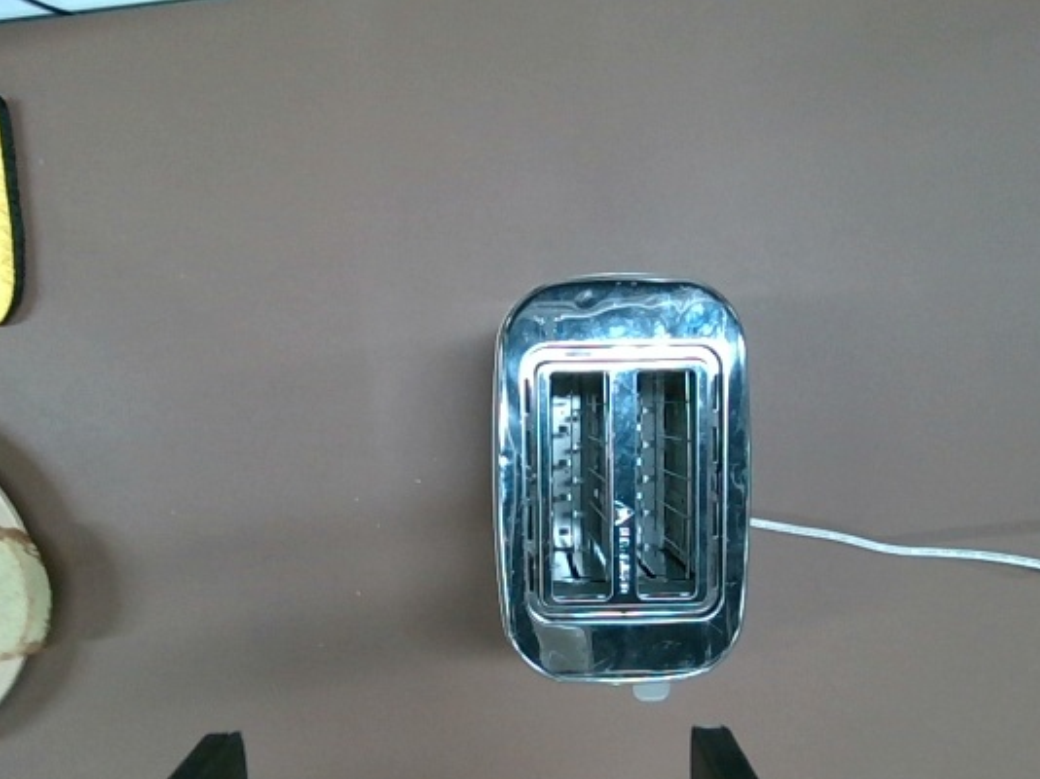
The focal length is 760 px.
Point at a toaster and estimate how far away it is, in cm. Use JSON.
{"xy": [620, 386], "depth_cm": 44.6}
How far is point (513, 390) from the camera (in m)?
0.449
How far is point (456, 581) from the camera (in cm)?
64.1
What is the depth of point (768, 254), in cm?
61.9
